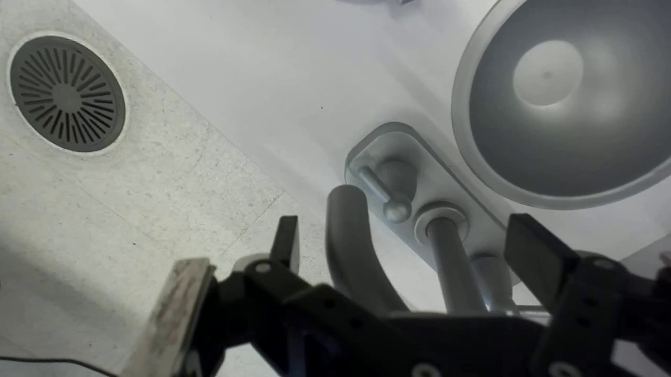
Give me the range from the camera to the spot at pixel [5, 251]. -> 115.4cm
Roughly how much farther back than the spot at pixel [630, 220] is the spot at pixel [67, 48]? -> 60.8cm
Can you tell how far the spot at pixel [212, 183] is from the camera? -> 98.8cm
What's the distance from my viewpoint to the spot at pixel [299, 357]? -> 9.9cm
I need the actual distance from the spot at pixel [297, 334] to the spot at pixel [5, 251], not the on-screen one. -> 145.3cm
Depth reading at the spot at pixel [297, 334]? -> 9.6cm
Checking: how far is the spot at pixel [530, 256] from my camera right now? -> 14.4cm
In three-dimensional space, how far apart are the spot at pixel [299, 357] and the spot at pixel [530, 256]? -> 9.5cm
